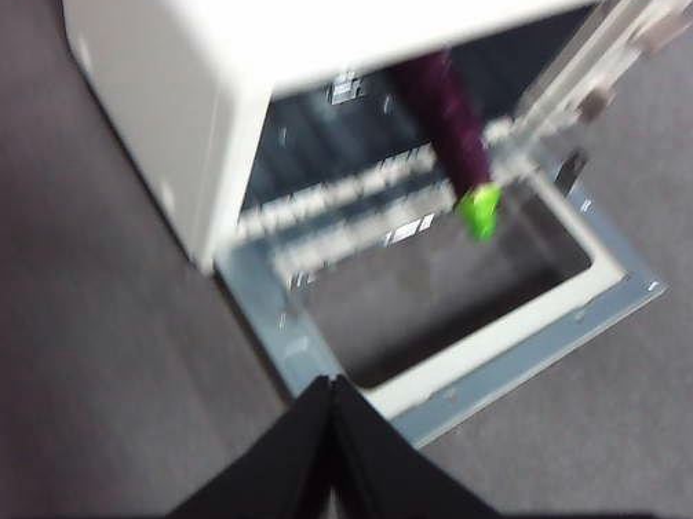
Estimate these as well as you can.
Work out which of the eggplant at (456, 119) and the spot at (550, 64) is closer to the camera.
The eggplant at (456, 119) is nearer.

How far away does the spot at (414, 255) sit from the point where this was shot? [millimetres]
Depth: 480 millimetres.

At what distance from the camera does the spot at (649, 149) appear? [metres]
Looks like 0.613 metres.

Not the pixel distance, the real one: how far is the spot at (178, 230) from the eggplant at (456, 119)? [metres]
Roughly 0.189 metres.

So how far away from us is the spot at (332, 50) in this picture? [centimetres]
About 26.1 centimetres from the camera.

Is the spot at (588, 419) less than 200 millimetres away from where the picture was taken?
Nope.

